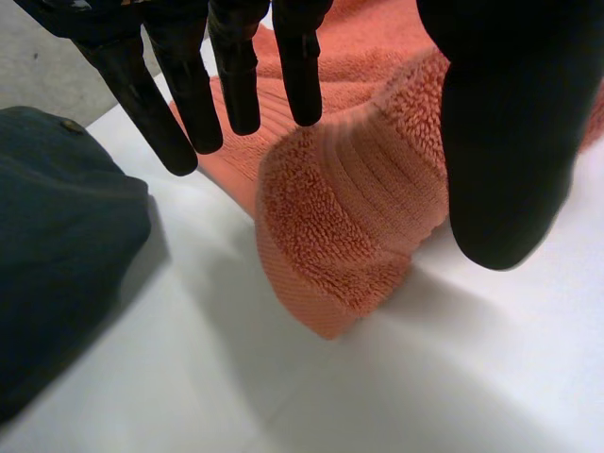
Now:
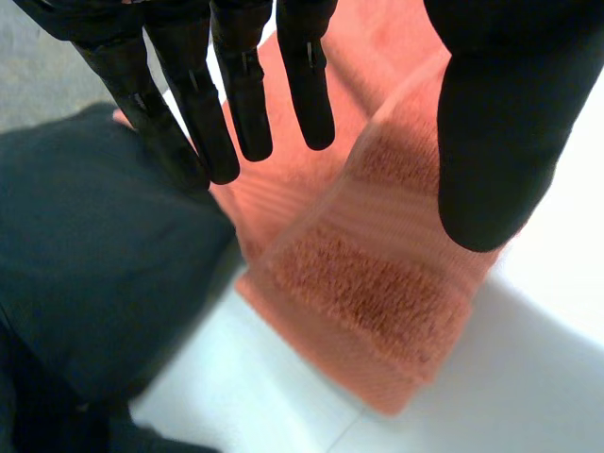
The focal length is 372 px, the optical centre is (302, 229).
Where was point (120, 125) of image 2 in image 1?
[37, 120]
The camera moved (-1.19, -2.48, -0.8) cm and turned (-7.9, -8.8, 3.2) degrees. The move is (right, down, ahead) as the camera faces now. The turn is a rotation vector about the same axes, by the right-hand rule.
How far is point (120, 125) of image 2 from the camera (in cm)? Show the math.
Match in image 1: (37, 120)
Lens distortion: small
Without the rotation = (37, 120) rotated by (7.9, 8.8, -3.2) degrees = (99, 88)
Disparity in y = 88 - 125 = -37 px
Pixels from centre = 88 - 229 = -141 px
Depth = (focal length * move down - pixels from centre * move ahead) / disparity = (372 * (-2.48) - (-141) * (-0.8)) / (-37) = (-922.56 - 112.8) / (-37) = -1035.36 / (-37) = 28.0 cm
